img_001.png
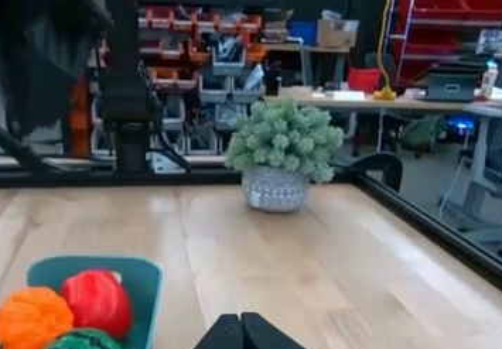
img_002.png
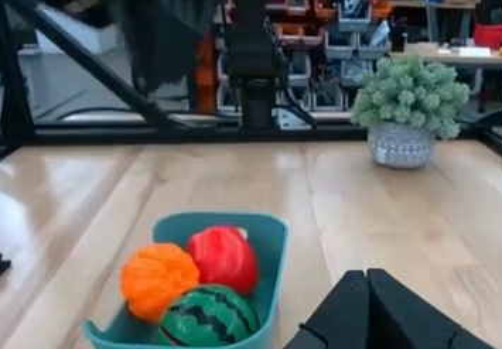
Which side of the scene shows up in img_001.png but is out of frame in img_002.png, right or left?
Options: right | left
right
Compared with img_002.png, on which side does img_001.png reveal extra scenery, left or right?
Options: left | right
right
